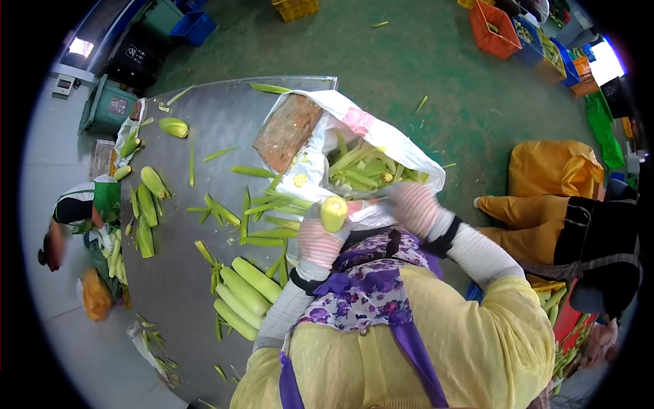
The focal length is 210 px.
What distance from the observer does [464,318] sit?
18.3 centimetres

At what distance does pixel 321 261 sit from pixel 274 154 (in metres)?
0.330

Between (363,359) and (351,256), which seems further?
(351,256)

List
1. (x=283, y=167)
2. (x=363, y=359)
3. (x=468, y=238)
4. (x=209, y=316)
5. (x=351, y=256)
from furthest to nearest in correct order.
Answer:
(x=209, y=316) > (x=283, y=167) > (x=351, y=256) > (x=468, y=238) > (x=363, y=359)

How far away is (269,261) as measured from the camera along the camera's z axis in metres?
0.623

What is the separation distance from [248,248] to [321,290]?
39.5cm

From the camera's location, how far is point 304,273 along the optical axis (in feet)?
1.262

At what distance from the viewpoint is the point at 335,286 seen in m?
0.328

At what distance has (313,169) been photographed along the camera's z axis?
23.09 inches

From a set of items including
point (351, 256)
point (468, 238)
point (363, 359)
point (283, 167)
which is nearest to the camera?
point (363, 359)

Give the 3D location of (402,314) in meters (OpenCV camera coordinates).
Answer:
(0.082, 0.130, 0.221)

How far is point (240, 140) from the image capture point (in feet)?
2.015

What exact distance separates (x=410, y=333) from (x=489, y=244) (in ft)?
0.850

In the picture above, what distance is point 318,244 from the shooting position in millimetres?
393

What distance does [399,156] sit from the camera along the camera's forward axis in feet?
1.924

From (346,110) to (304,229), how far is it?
1.137 feet

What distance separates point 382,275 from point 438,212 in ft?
0.547

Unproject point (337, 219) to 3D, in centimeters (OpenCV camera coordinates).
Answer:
(0.6, 2.2, 39.2)

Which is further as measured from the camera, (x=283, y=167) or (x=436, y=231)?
(x=283, y=167)

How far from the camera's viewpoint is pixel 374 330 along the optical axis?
22.0 cm

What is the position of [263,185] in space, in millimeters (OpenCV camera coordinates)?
(-224, -71, 631)

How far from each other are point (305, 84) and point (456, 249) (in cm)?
61.5

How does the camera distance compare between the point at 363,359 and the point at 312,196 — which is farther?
the point at 312,196
